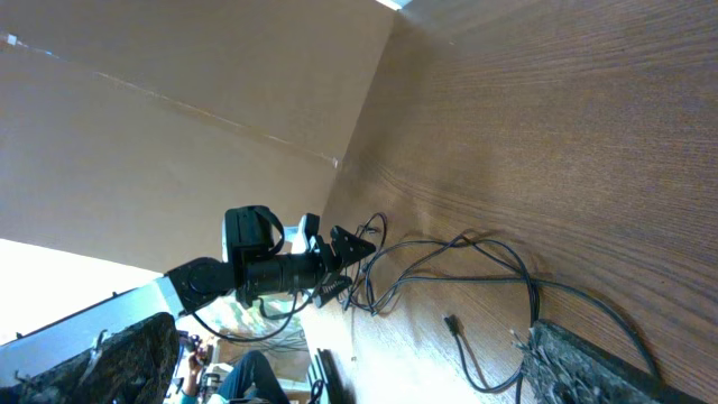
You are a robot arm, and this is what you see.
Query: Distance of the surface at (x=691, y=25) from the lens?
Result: 0.25 m
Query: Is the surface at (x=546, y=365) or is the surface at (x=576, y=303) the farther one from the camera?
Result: the surface at (x=576, y=303)
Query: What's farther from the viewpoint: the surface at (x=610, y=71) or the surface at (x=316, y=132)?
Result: the surface at (x=316, y=132)
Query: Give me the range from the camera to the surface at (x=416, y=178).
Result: 0.56 m
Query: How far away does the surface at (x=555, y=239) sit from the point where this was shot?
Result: 0.30 m
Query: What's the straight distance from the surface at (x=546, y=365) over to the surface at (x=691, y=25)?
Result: 0.30 m
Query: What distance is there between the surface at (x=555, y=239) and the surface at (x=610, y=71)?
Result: 0.15 m
